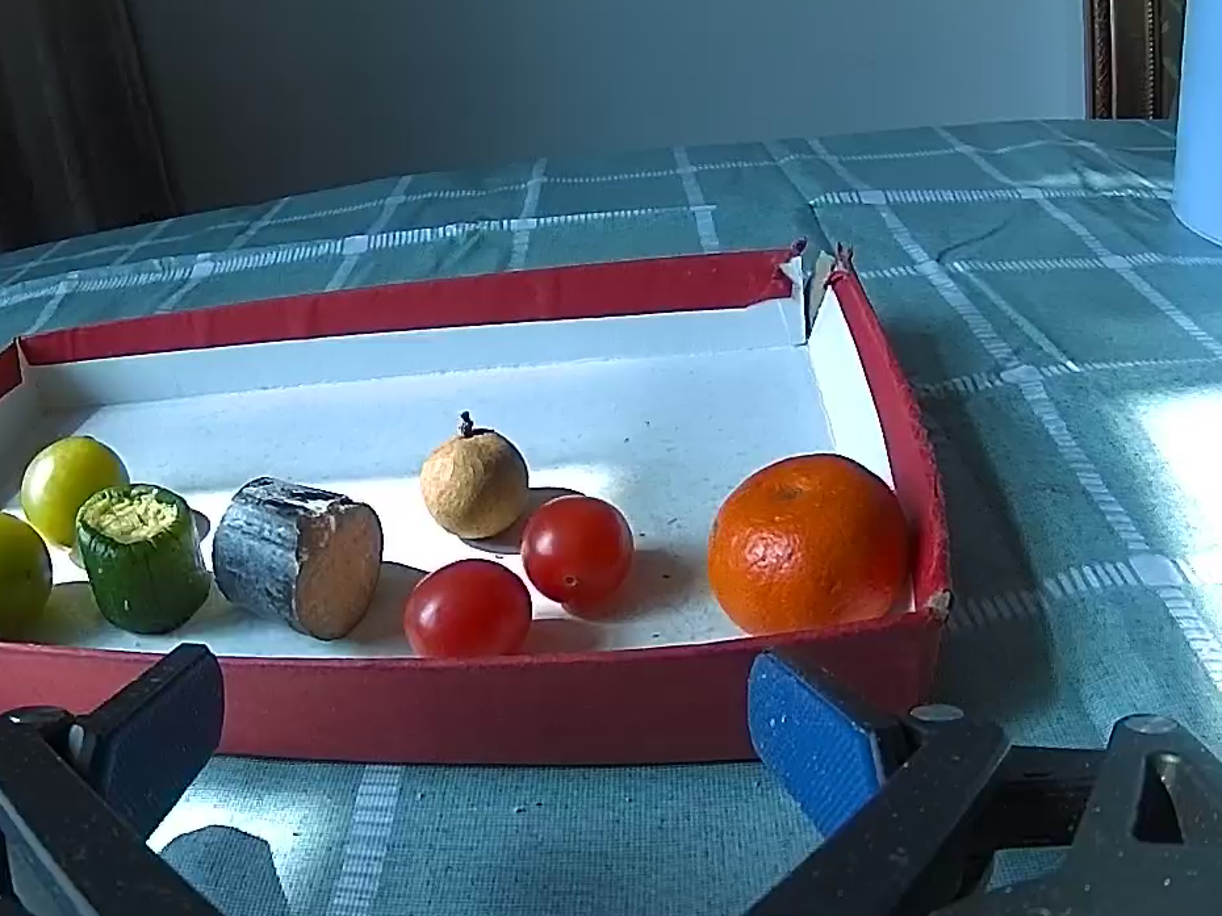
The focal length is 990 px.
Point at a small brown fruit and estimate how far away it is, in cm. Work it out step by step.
Location: (472, 484)
Endpoints: (442, 526), (512, 443)
Span in pixels = √((512 - 442)² + (526 - 443)²) = 109 px
Real span ≈ 2.9 cm
Depth = focal length × real span / span in pixels = 990 × 2.9 / 109 = 26.3 cm
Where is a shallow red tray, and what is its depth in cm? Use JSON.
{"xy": [498, 711], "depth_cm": 17.6}
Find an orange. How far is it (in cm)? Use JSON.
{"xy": [810, 543], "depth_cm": 18.7}
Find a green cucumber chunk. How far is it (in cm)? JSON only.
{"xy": [139, 555], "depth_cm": 23.8}
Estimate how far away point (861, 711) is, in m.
0.10
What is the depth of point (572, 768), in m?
0.19
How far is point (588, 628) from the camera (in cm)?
22.4
